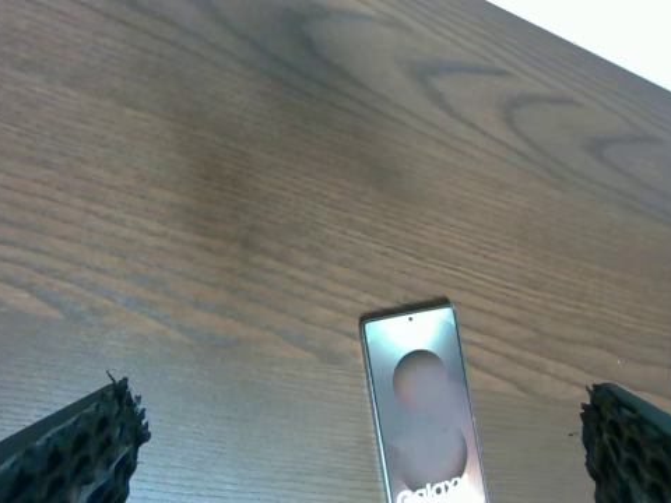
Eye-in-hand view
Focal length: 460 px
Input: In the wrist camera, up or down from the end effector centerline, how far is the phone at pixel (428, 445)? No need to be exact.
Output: Measured in the wrist cam image, the phone at pixel (428, 445)'s vertical distance from the end effector's aim line is 20 cm down.
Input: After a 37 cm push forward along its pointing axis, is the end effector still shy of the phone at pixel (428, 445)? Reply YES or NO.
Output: NO.
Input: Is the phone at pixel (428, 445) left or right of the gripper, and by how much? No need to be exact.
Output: Taken left-right from the claw, the phone at pixel (428, 445) is located 6 cm to the right.
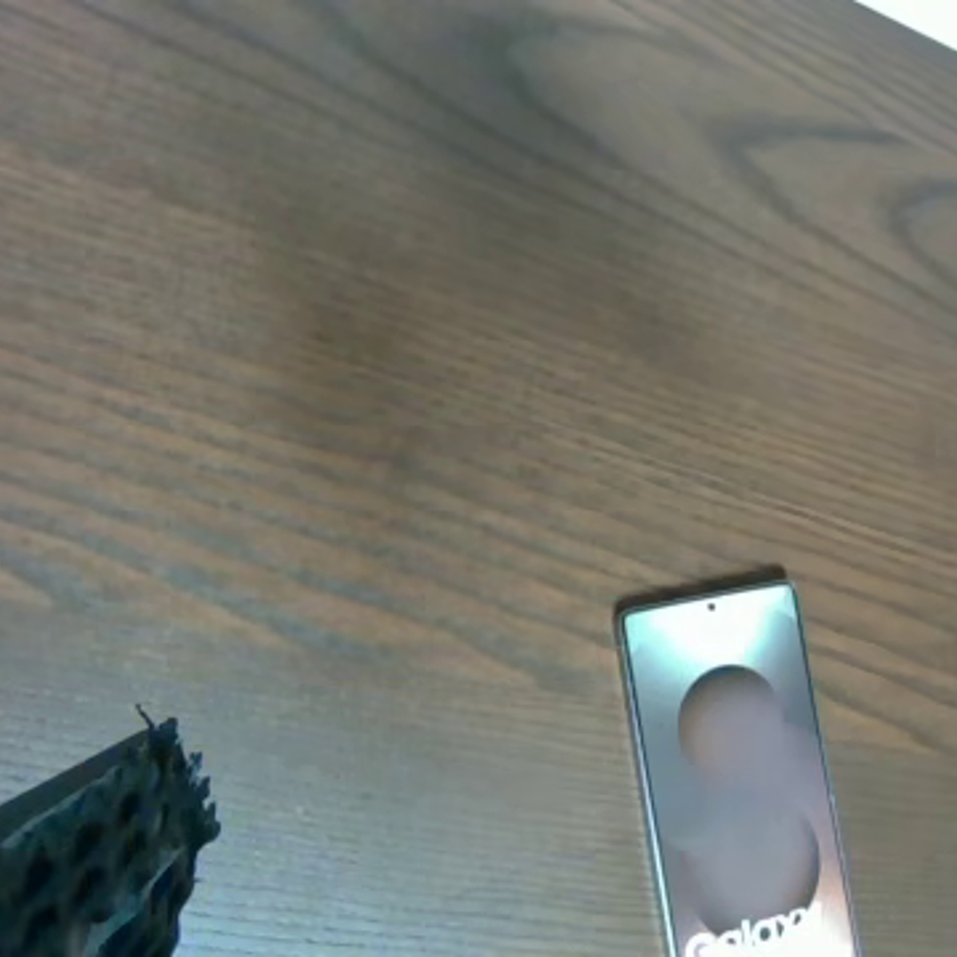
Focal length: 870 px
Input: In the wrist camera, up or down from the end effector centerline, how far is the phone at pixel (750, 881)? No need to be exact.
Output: Measured in the wrist cam image, the phone at pixel (750, 881)'s vertical distance from the end effector's aim line is 22 cm down.
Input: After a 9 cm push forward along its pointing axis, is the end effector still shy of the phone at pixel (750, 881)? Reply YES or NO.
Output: YES.
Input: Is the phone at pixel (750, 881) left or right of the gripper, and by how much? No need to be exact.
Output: Taken left-right from the claw, the phone at pixel (750, 881) is located 6 cm to the right.
